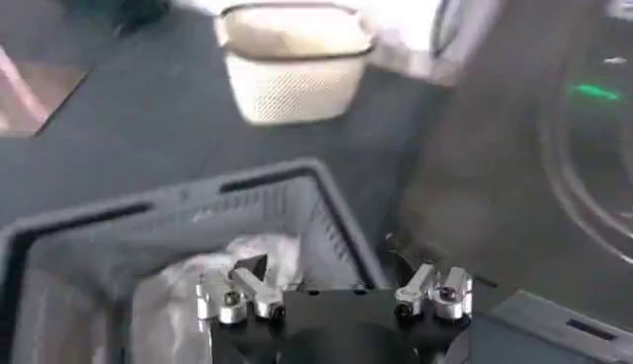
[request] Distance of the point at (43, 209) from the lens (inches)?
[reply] 27.9in.
